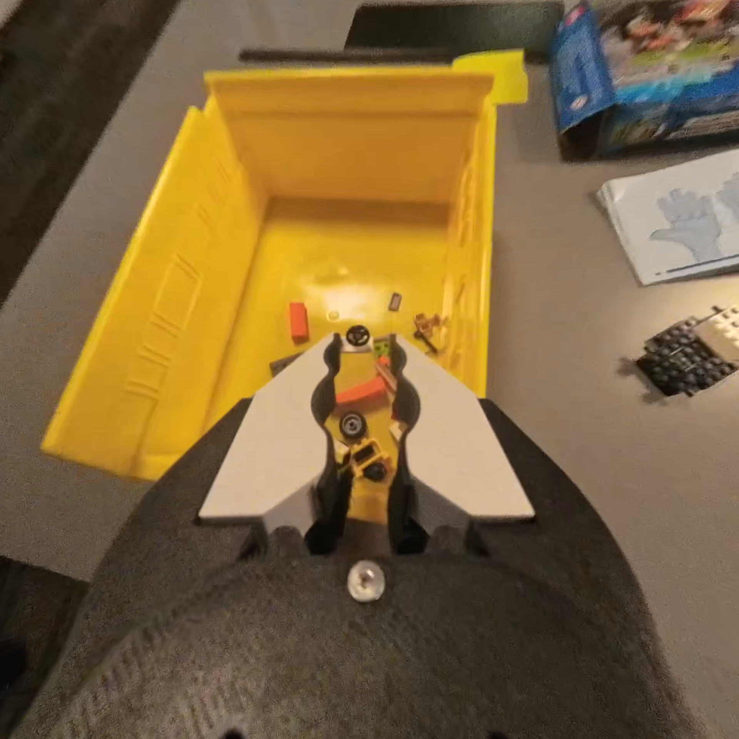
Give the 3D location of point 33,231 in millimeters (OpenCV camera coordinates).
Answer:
(-1432, -588, 1322)

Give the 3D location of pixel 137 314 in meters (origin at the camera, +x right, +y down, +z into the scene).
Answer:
(-0.141, -0.033, 0.188)

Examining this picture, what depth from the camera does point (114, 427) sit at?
0.179 metres

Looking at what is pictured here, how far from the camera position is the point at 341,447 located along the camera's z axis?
222 mm

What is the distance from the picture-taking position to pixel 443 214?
0.295m

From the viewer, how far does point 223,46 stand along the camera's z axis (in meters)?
0.412

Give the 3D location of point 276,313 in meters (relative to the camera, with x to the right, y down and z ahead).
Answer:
(-0.084, -0.050, 0.280)

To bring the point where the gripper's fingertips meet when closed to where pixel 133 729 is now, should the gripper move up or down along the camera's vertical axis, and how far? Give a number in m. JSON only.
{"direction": "down", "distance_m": 0.058}

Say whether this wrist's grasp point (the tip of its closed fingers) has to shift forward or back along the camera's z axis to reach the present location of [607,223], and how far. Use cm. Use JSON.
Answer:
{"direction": "forward", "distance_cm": 12.4}

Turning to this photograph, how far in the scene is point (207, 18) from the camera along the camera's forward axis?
1.426ft

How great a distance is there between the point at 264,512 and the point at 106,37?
288.4 centimetres

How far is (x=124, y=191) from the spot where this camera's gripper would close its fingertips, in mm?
384

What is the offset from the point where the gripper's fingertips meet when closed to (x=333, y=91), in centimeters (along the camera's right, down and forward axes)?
(-2.6, -18.9, 7.5)

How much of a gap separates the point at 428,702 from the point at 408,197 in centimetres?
33.6

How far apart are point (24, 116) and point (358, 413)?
255.9 cm

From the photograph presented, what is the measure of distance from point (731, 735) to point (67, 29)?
3.321 meters

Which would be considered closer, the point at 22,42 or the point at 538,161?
the point at 538,161

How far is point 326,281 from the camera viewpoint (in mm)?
285

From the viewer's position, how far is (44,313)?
30.8cm

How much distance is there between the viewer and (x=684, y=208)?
26.1 centimetres

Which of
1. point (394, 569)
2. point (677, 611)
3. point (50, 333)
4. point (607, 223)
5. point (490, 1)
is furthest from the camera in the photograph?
point (490, 1)

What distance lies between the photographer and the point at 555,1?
1.222ft

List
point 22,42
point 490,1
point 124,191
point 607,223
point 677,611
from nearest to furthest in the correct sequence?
1. point 677,611
2. point 607,223
3. point 124,191
4. point 490,1
5. point 22,42

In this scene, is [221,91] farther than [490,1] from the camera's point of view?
No

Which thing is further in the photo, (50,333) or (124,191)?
(124,191)

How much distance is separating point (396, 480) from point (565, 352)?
16.7 cm

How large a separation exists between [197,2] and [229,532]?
0.720 m
